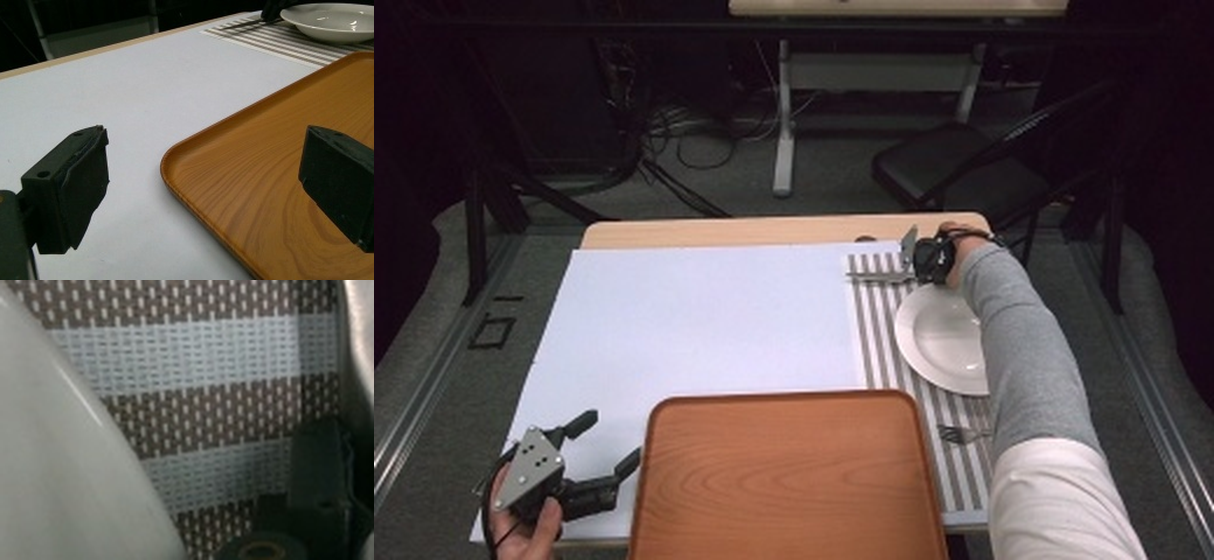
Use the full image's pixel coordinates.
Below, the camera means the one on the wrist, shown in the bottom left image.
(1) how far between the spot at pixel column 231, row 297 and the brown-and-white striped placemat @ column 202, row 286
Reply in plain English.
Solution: Straight-line distance, the spot at pixel column 231, row 297 to the brown-and-white striped placemat @ column 202, row 286: 0.5 cm.
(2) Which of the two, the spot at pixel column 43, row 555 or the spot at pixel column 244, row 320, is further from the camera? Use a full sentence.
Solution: In this photo, of the spot at pixel column 43, row 555 and the spot at pixel column 244, row 320, the more distant one is the spot at pixel column 244, row 320.
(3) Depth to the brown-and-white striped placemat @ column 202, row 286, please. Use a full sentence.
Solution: Looking through the camera, the brown-and-white striped placemat @ column 202, row 286 is about 9.6 cm away.
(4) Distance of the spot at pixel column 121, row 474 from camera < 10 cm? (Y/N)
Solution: Y
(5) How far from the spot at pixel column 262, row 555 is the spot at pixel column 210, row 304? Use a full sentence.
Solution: Going straight from the spot at pixel column 210, row 304 to the spot at pixel column 262, row 555 covers 4.6 cm.
